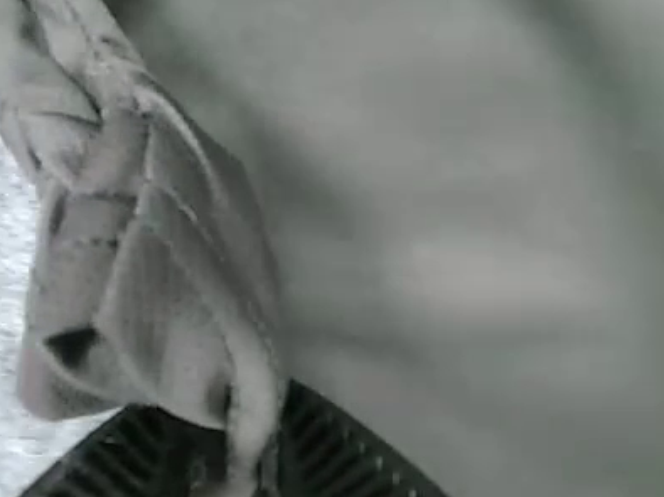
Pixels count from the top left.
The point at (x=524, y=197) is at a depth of 133 mm.
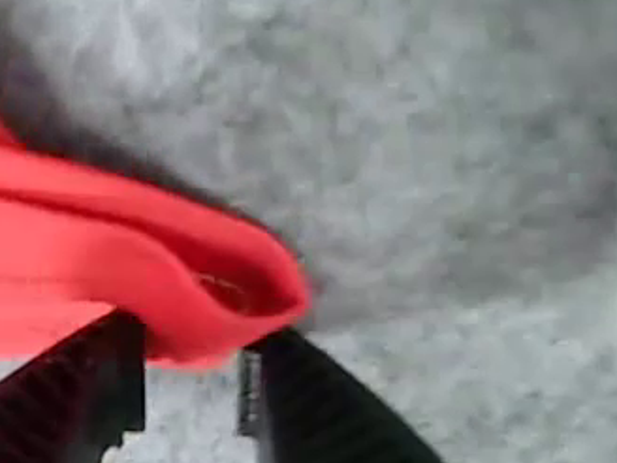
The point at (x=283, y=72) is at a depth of 91 mm.
